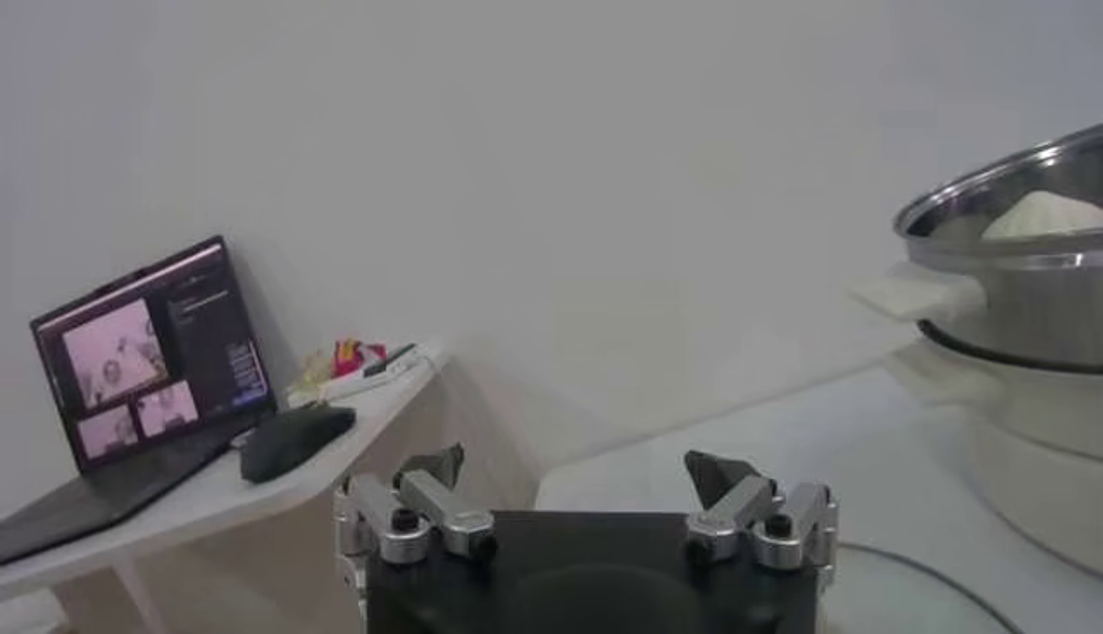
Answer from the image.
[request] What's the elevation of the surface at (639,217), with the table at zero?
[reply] Measured up from the table, the surface at (639,217) is at 264 mm.
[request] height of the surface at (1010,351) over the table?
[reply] Measured up from the table, the surface at (1010,351) is at 154 mm.
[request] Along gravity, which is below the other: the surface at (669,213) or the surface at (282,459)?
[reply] Of the surface at (669,213) and the surface at (282,459), the surface at (282,459) is lower.
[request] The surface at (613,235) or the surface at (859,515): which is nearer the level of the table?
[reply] The one that's lower is the surface at (859,515).
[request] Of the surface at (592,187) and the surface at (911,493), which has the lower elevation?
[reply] Of the surface at (592,187) and the surface at (911,493), the surface at (911,493) is lower.
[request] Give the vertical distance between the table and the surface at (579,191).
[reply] Relative to the table, the height of the surface at (579,191) is 320 mm.
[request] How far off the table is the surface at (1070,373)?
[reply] The surface at (1070,373) is 148 mm above the table.
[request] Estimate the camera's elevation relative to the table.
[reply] The camera is 340 mm above the table.
